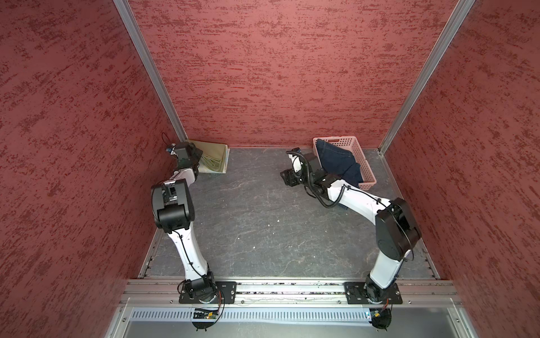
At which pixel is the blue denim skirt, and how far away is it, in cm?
(332, 155), 117.4 cm
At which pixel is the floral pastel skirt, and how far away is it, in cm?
(228, 150), 121.8 cm
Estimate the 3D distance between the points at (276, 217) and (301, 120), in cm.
53.3
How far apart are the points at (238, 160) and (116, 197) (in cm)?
60.2
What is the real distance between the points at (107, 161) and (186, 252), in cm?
40.7
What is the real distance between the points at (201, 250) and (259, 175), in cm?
46.0
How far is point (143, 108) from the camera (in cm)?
85.7
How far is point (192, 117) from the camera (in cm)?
110.6
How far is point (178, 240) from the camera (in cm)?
58.6
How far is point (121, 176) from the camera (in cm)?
73.3
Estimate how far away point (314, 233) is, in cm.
90.7
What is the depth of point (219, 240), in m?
0.880
